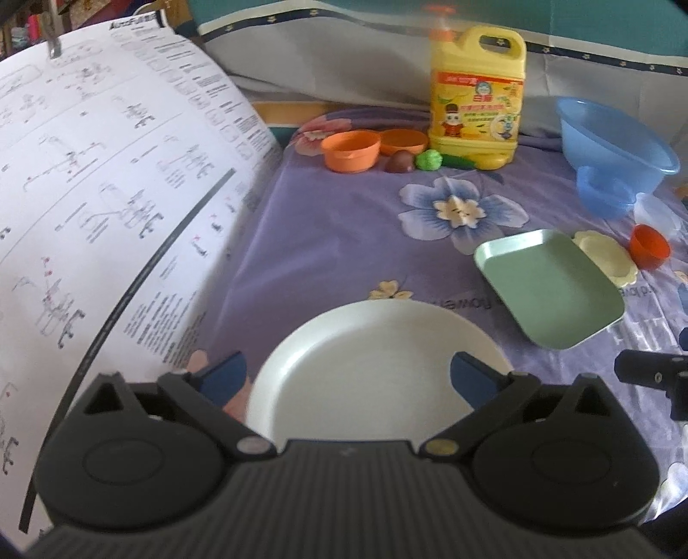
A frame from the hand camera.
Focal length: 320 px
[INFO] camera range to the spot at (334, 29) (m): 0.460
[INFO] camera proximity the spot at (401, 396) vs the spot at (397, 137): spot at (401, 396)
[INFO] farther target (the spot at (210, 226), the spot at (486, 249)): spot at (210, 226)
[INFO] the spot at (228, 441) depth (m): 0.061
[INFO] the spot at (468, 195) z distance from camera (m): 0.401
